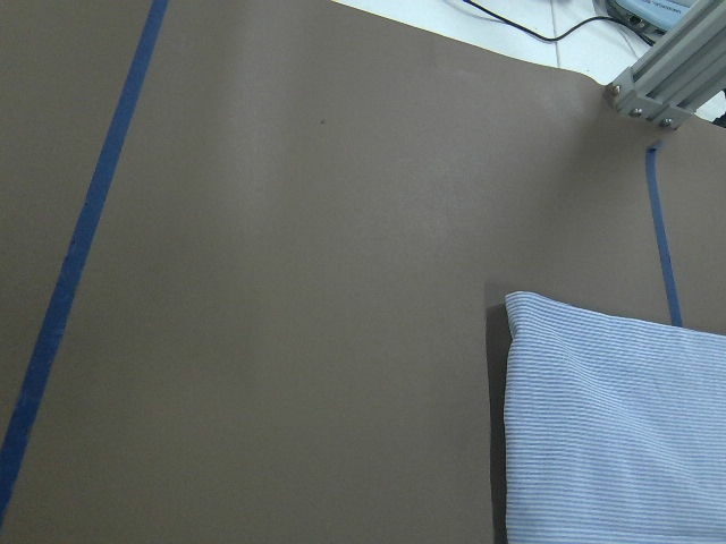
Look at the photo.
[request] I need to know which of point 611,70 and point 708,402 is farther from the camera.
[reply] My answer is point 611,70.
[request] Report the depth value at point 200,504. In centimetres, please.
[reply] 25.0 centimetres or so.
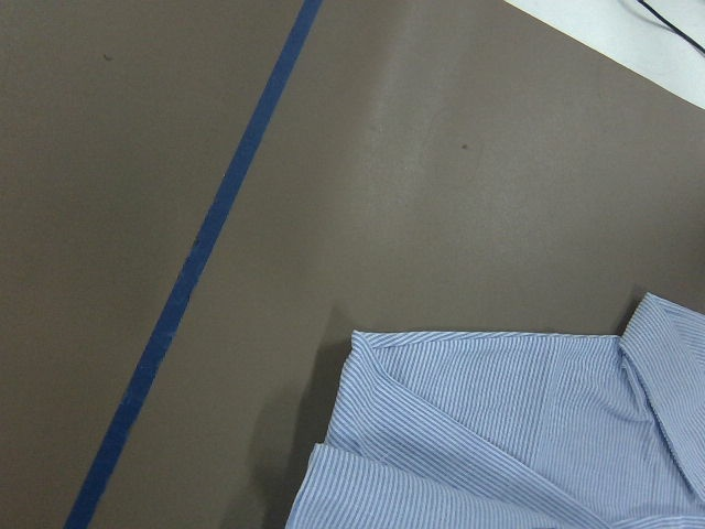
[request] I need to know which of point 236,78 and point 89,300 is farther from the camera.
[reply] My answer is point 236,78.
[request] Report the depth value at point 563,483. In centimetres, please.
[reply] 29.5 centimetres or so.
